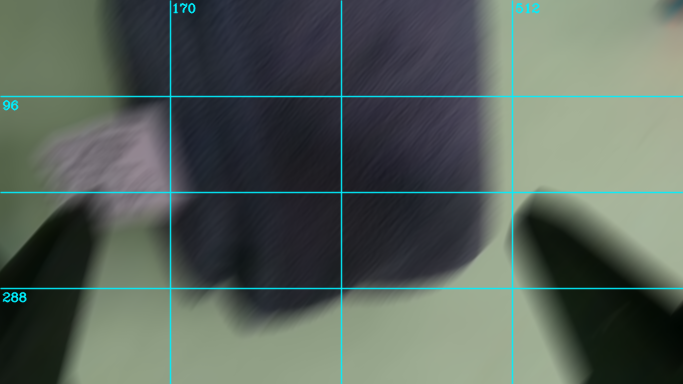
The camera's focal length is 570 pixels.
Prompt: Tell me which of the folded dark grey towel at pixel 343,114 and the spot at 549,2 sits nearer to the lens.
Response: the folded dark grey towel at pixel 343,114

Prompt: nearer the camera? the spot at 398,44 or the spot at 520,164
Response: the spot at 398,44

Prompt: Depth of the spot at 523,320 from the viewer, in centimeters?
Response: 19.6 centimetres

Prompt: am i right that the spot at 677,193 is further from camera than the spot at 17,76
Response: yes

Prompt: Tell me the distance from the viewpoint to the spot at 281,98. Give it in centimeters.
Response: 13.2 centimetres

